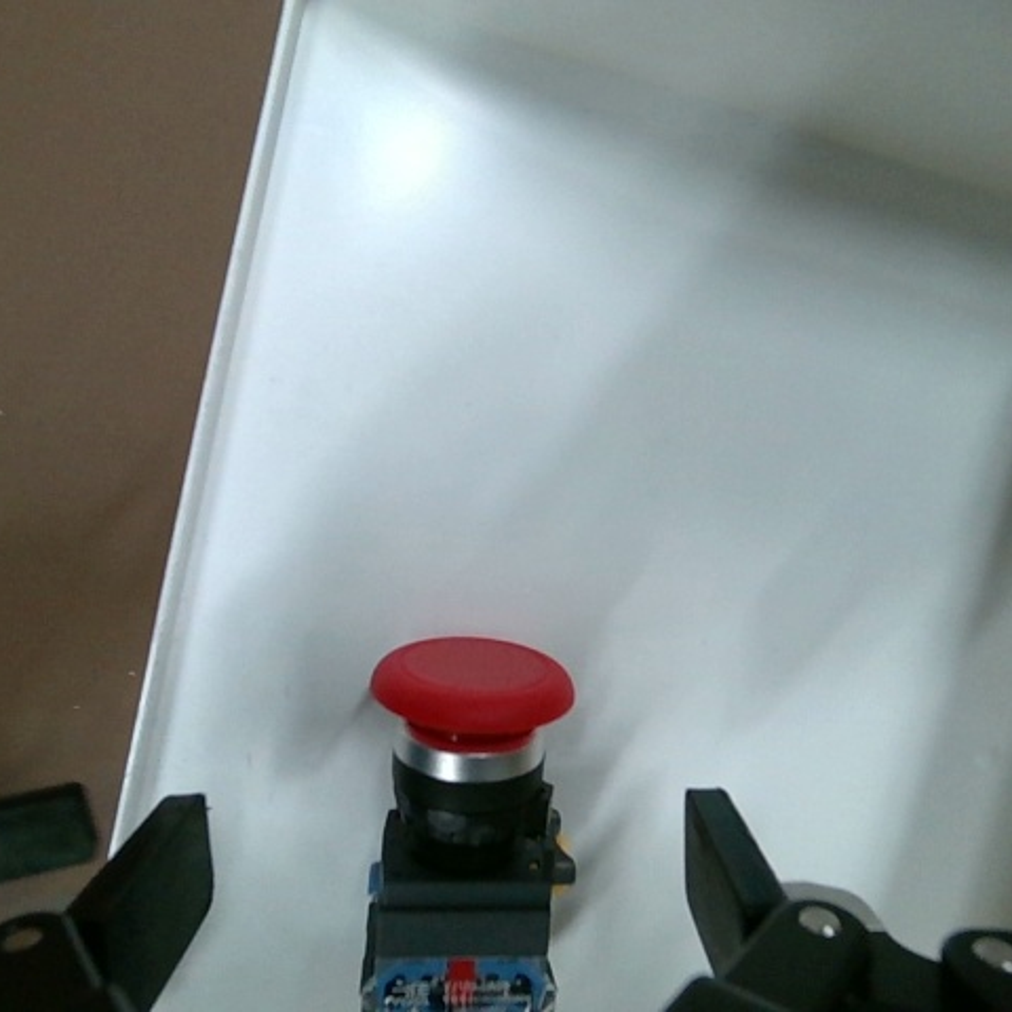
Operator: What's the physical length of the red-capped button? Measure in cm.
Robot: around 3.9 cm
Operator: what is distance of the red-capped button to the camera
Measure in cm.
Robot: around 15.3 cm
